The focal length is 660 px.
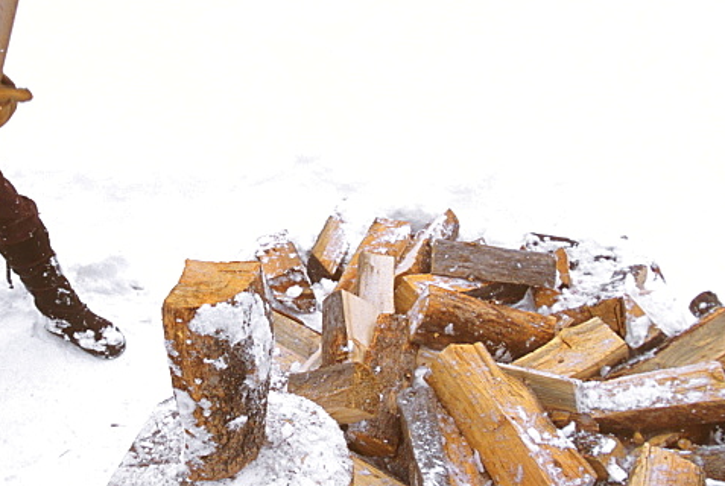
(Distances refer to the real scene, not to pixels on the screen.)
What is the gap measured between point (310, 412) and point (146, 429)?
1.54ft

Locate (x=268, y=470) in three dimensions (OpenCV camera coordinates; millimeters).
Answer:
(-247, 576, 1654)

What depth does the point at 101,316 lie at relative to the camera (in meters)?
3.06

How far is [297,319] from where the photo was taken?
3.10 m

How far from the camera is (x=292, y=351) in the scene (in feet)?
9.64

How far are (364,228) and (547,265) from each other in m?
0.96

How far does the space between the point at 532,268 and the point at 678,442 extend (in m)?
0.94

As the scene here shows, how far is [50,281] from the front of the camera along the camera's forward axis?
112 inches

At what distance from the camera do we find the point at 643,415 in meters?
2.39

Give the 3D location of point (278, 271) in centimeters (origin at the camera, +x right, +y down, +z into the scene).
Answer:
(-44, 15, 329)

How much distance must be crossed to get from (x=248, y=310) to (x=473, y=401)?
1103 millimetres

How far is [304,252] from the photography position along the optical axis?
11.6 feet

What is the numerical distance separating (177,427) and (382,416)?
34.9 inches

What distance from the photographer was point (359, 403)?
2.45 m

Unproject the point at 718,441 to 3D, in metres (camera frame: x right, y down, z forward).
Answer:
(1.24, 0.70, 2.52)

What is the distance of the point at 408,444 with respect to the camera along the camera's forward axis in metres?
2.25

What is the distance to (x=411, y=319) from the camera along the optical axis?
263cm

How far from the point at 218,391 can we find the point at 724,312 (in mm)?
2223
